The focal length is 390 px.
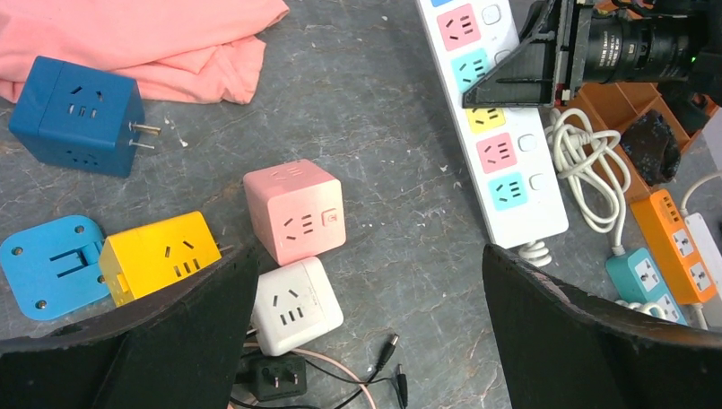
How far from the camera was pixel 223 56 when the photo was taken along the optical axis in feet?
1.20

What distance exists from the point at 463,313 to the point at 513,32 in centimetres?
27.5

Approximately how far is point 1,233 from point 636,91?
778mm

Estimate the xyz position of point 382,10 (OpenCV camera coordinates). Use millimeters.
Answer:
(27, -240, 478)

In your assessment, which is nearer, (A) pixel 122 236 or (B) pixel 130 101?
(A) pixel 122 236

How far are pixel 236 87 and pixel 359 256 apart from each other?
19.2cm

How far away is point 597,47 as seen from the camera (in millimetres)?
332

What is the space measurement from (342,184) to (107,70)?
220mm

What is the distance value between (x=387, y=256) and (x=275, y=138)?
0.517ft

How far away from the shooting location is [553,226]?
39.4 cm

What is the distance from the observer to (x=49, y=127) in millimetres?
256

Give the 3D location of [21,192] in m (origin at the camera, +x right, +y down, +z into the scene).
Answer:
(-0.248, -0.009, 0.289)

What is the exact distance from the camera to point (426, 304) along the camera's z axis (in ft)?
1.25

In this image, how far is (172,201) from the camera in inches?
12.77

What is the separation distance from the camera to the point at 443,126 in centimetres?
45.8

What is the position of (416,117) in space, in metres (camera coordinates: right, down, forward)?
(0.064, -0.100, 0.446)

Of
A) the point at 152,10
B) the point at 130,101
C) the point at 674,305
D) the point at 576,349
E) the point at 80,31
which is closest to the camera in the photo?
the point at 576,349

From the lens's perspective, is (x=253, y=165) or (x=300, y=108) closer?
(x=253, y=165)

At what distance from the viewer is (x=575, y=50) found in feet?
1.07

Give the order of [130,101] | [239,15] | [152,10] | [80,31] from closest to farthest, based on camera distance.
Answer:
1. [130,101]
2. [80,31]
3. [152,10]
4. [239,15]

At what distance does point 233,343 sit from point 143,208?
0.782 feet

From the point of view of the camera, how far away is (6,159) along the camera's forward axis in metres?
0.29

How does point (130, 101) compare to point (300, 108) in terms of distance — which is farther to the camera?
point (300, 108)
